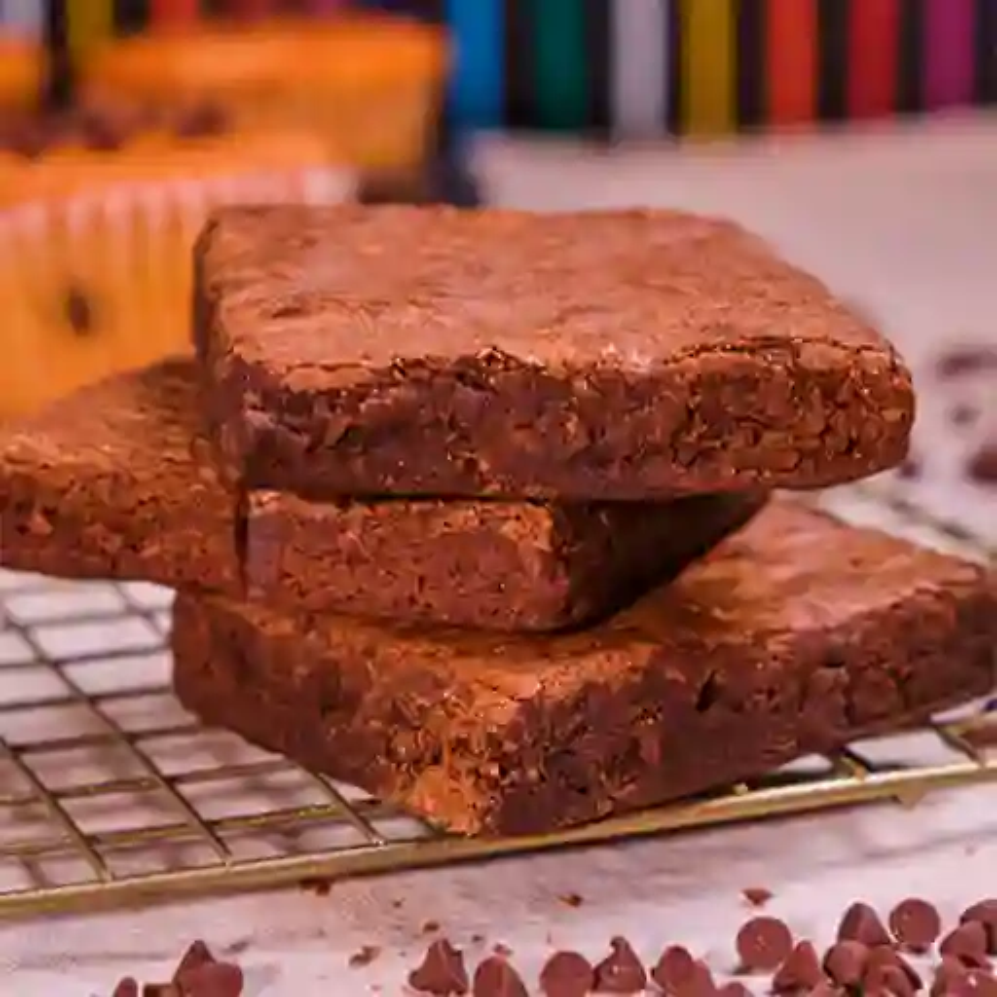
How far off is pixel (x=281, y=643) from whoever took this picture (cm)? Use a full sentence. From where the picture was taken, pixel (x=281, y=643) is about 37.6 cm away.
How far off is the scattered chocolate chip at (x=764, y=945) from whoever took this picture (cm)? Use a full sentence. From where the picture was taken, the scattered chocolate chip at (x=764, y=945) is about 34.5 cm away.
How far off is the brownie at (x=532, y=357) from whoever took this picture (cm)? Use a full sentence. From where the picture was taken, the brownie at (x=532, y=357) is about 35.1 cm away.
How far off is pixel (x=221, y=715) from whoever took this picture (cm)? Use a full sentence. From where the picture was taken, pixel (x=221, y=715) is about 39.3 cm away.
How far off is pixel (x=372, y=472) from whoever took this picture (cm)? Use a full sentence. From where the picture was taken, pixel (x=372, y=472) is about 35.5 cm away.
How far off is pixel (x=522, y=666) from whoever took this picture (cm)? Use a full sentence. From where the picture was taken, pixel (x=522, y=666) is about 35.3 cm away.
